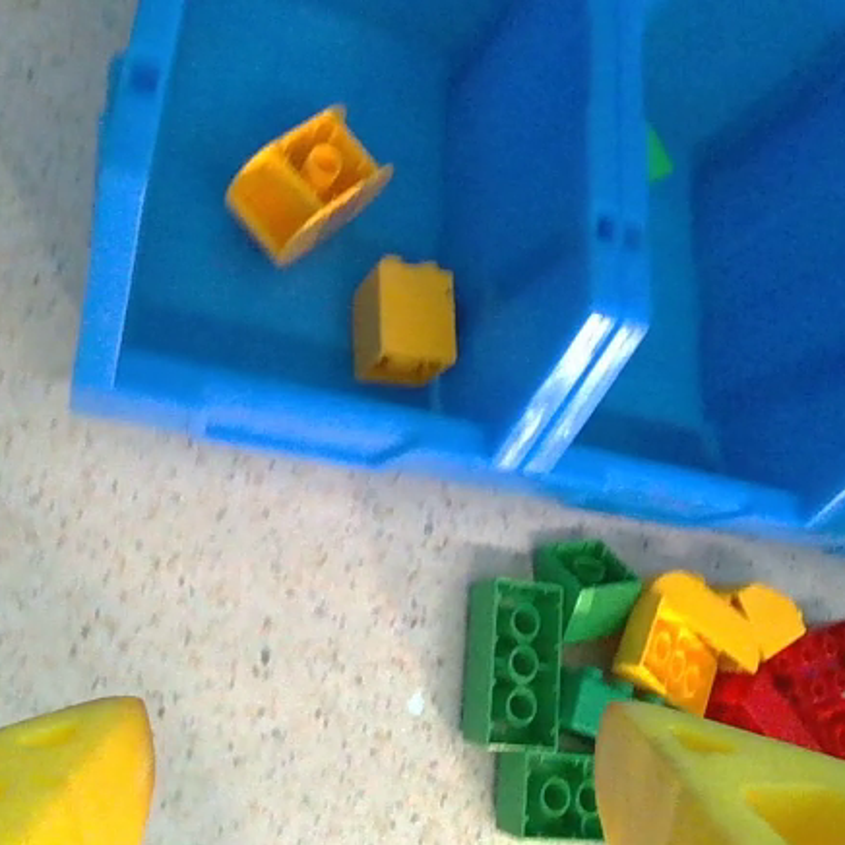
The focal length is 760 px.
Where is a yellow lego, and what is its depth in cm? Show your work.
Location: (312, 179)
Endpoints: (249, 230), (359, 142)
Size in pixels = sqrt((359 - 249)^2 + (230 - 142)^2) = 141 px
True size ≈ 5.5 cm
Depth = focal length * true size / size in pixels = 760 * 5.5 / 141 = 29.6 cm
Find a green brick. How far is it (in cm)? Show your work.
Location: (510, 692)
Endpoints: (508, 746), (518, 579)
Size in pixels = sqrt((518 - 508)^2 + (746 - 579)^2) = 167 px
True size ≈ 6.3 cm
Depth = focal length * true size / size in pixels = 760 * 6.3 / 167 = 28.7 cm
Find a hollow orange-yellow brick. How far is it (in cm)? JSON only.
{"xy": [665, 659], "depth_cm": 30.9}
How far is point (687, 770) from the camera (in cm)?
7.0
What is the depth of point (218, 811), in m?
0.262
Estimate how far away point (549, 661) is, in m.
0.300
